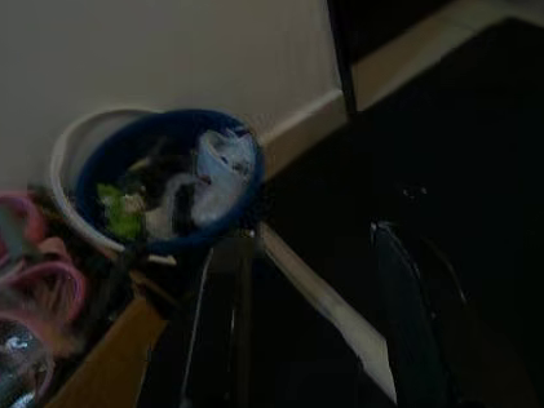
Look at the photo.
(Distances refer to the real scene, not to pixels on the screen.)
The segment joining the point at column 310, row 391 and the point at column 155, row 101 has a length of 57.4 centimeters.
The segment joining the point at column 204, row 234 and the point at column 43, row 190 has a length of 32.7 centimeters.
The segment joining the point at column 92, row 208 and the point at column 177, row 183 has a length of 13.9 centimeters.
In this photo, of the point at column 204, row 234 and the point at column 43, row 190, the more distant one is the point at column 43, row 190.
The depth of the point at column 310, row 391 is 89.0 centimeters.
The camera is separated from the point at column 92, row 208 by 84.1 centimeters.
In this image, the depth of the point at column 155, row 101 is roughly 95.7 centimeters.
